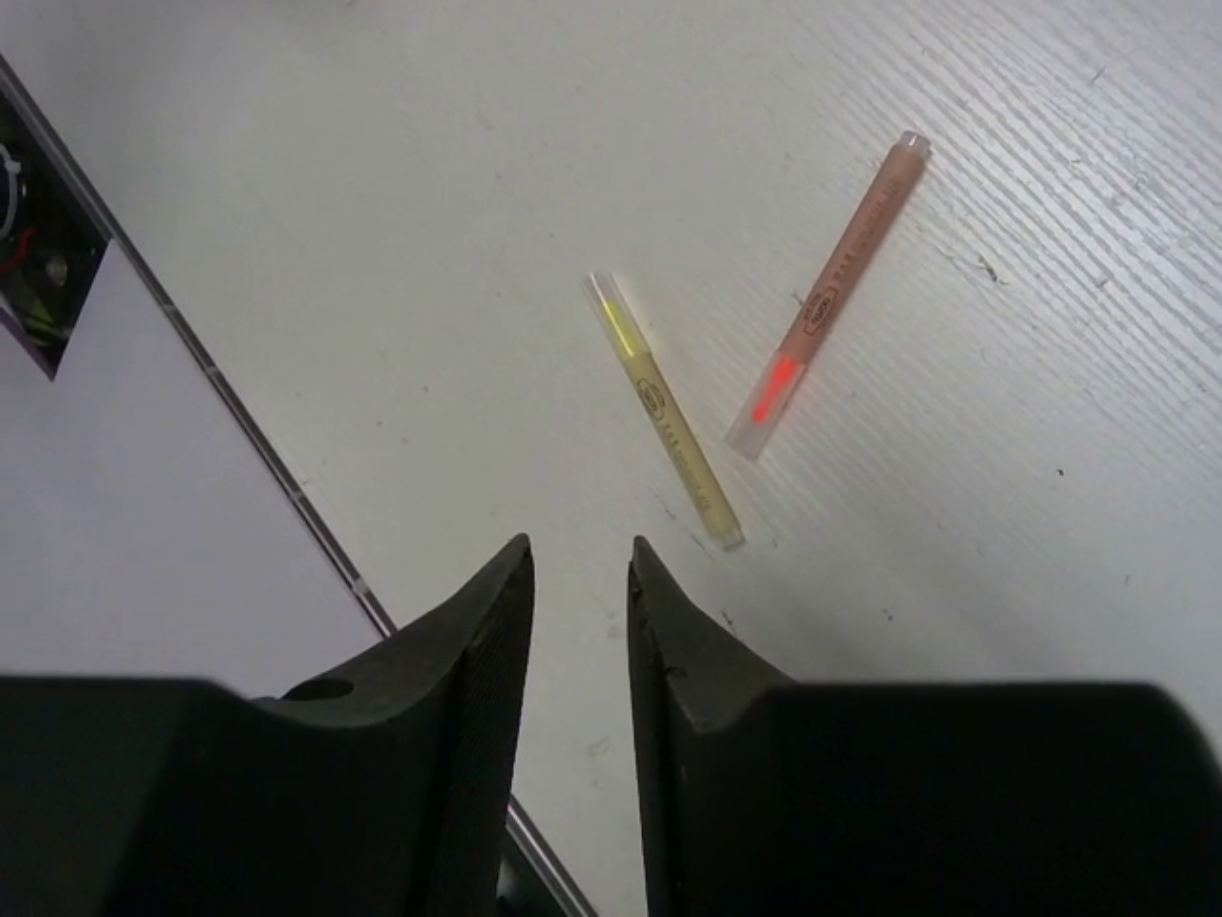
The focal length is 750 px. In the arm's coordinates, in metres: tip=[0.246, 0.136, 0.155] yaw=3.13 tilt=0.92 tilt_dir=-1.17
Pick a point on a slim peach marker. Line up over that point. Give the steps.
Slim peach marker: at (902, 170)
Going straight down, the gripper lands at: (777, 491)
Gap right in the picture ≈ 0.042 m
Gap up in the picture ≈ 0.106 m
Picture right, in the arm's axes = (cos(yaw), sin(yaw)) = (cos(3.13), sin(3.13)) = (-1.000, 0.012)
Picture up, in the arm's axes = (-sin(yaw), cos(yaw)) = (-0.012, -1.000)
Move = gap right × picture right + gap up × picture up = 0.042 × (-1.000, 0.012) + 0.106 × (-0.012, -1.000) = (-0.043, -0.105) m
Goal = tip + move = (0.246, 0.136) + (-0.043, -0.105) = (0.203, 0.031) m
Length of the move = √((-0.043)² + (-0.105)²) = 0.113 m
Lined up already (within 0.02 m)? 0.113 ≥ 0.02, so no
